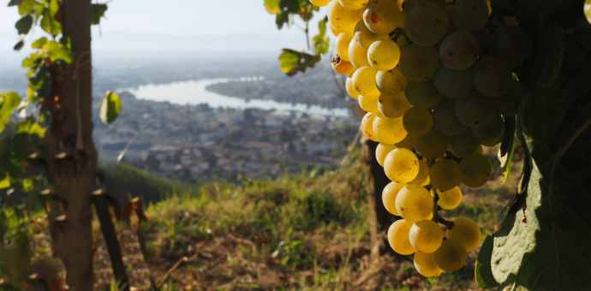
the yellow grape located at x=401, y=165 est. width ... 1.4 cm
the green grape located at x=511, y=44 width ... 1.4 cm
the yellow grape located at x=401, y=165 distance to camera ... 19.3 cm
